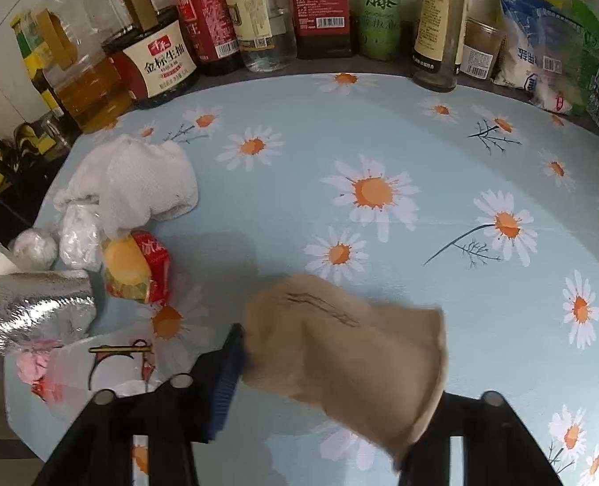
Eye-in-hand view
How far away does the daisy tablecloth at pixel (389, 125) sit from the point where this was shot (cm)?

20.6 centimetres

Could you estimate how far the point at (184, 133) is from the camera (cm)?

23.4 centimetres

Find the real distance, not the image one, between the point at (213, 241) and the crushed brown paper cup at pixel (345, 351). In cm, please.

12.2 centimetres

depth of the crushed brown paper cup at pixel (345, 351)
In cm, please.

8.3 centimetres

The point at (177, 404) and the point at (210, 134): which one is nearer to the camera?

The point at (177, 404)

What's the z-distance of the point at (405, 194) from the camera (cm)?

17.4 centimetres

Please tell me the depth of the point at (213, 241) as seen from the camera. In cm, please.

17.4 centimetres

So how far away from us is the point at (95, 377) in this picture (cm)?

9.9 centimetres

